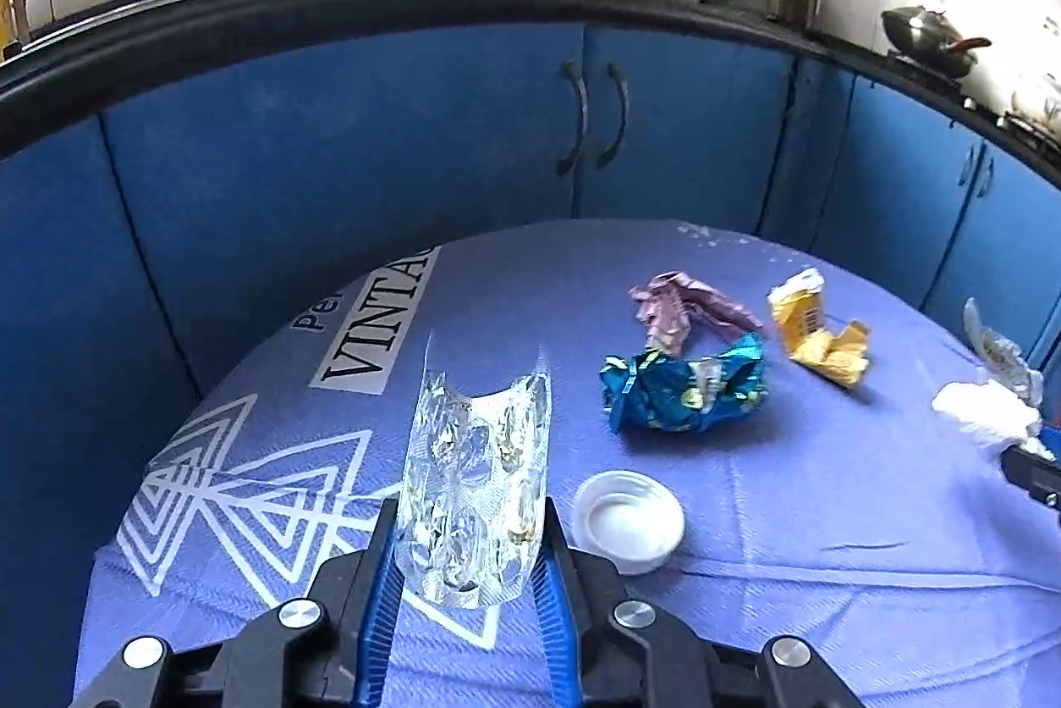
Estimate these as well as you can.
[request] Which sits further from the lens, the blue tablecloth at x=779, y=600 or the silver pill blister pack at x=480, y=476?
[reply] That would be the blue tablecloth.
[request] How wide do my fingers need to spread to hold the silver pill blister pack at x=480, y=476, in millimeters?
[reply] 31 mm, roughly.
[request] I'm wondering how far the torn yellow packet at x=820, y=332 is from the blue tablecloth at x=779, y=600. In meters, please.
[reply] They're about 0.167 m apart.
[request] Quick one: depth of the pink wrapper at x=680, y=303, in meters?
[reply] The pink wrapper at x=680, y=303 sits about 0.260 m away.
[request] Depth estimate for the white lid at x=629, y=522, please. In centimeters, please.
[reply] I'd estimate 18.3 cm.
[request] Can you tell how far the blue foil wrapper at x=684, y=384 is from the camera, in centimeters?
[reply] The depth is 20.4 cm.
